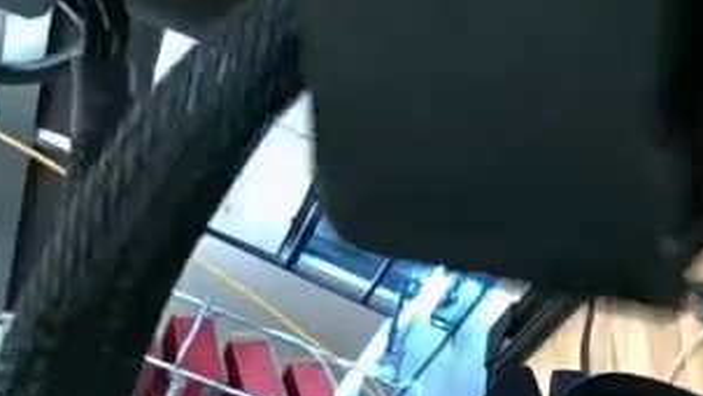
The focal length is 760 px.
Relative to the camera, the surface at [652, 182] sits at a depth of 6.8 centimeters.
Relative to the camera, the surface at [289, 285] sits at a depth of 398.2 centimeters.
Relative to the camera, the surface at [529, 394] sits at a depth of 9.0 centimeters.
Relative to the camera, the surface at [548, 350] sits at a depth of 81.6 centimeters.
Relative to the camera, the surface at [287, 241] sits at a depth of 383.7 centimeters.
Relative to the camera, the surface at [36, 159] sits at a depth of 384.4 centimeters.
